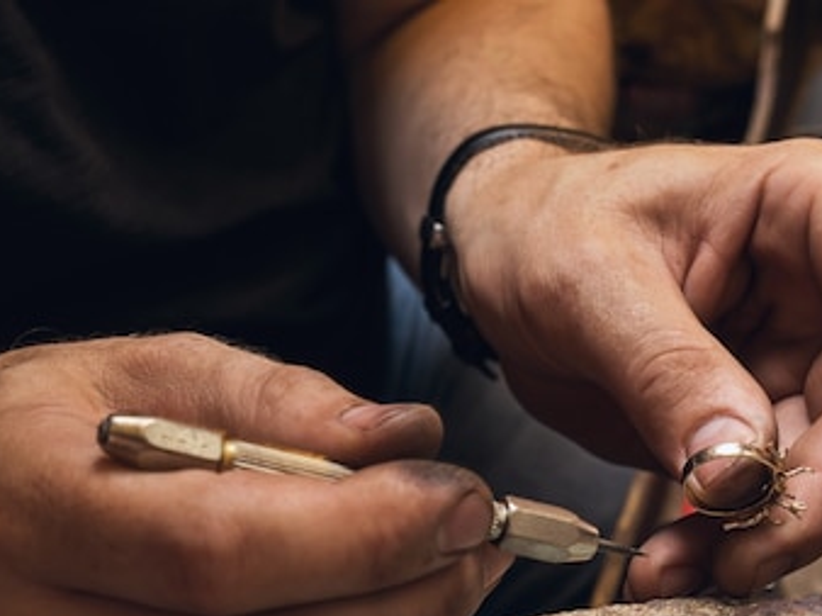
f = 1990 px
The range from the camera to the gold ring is 42.3 cm.
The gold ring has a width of 1.8 cm.
